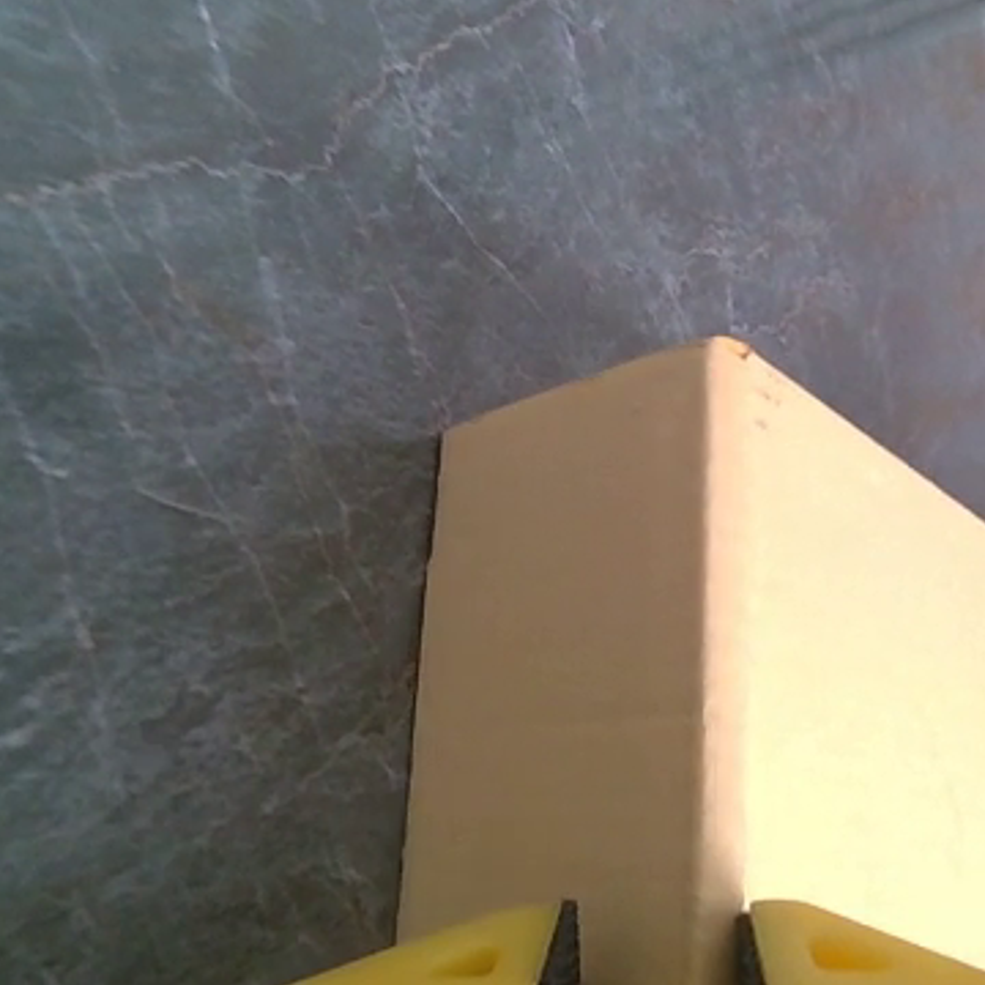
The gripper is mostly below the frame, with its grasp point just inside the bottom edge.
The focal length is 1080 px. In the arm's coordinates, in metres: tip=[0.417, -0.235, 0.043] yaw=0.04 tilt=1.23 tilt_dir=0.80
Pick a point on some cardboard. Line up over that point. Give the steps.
Cardboard: pixel (734, 668)
Going straight down, the gripper lands at: (646, 953)
Gap right in the picture ≈ 0.002 m
Gap up in the picture ≈ 0.025 m
Picture right, in the arm's axes = (cos(yaw), sin(yaw)) = (cos(0.04), sin(0.04)) = (0.999, 0.040)
Picture up, in the arm's axes = (-sin(yaw), cos(yaw)) = (-0.040, 0.999)
Move = gap right × picture right + gap up × picture up = 0.002 × (0.999, 0.040) + 0.025 × (-0.040, 0.999) = (0.001, 0.025) m
Target = tip + move = (0.417, -0.235) + (0.001, 0.025) = (0.418, -0.210) m
Distance to move = √(0.001² + 0.025²) = 0.025 m
Already lined up (within 0.02 m)? 0.025 ≥ 0.02, so no
